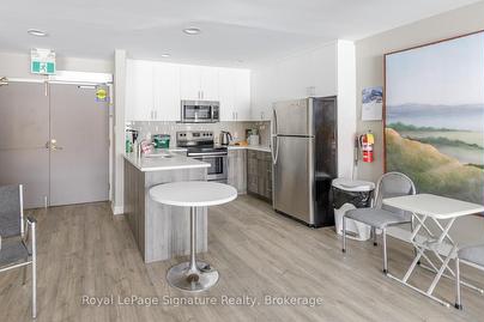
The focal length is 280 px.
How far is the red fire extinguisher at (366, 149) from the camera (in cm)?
349.0
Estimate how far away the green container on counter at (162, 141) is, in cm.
512.9
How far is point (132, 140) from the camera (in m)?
4.00
